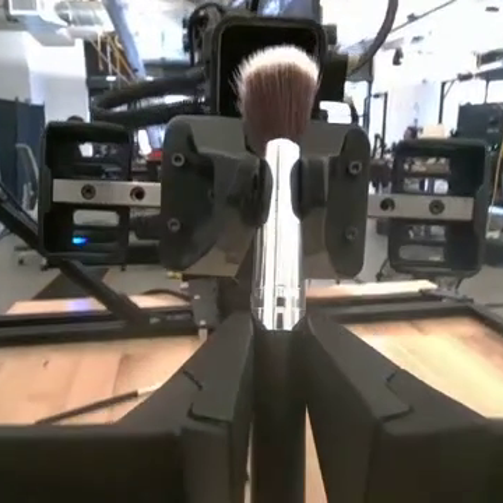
Lateral offset, tool tip to the brownish tuft seen at <278, 105> (mm)?

2mm to the right

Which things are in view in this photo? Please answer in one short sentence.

The photo shows a brush, black gripper fingers, other black robotic equipment, a cable, a black frame and a wooden surface.

From where this photo was taken, how far away is the brownish tuft seen at <278, 105> (mm)?

about 128mm

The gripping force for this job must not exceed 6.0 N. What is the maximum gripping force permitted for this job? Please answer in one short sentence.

The maximum permitted gripping force is 6.0 N.

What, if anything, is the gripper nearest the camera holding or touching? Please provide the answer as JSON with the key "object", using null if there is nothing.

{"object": "brush"}

In the robot's wrist image, does the tool tip move up or down to aim at the brownish tuft seen at <278, 105>?

up

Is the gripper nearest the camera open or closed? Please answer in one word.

Closed

